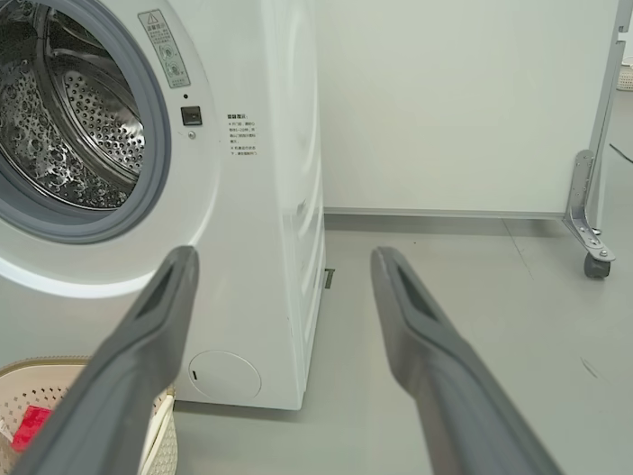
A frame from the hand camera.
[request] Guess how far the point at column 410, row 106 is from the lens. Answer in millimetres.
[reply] 1019
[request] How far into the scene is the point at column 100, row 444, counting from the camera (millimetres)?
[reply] 59
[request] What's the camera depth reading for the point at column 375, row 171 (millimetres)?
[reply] 1096
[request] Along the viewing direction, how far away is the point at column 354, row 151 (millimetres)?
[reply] 1077
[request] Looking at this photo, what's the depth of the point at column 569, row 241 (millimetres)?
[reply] 1162
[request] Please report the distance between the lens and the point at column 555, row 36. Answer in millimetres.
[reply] 930
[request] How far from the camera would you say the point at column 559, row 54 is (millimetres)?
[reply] 945
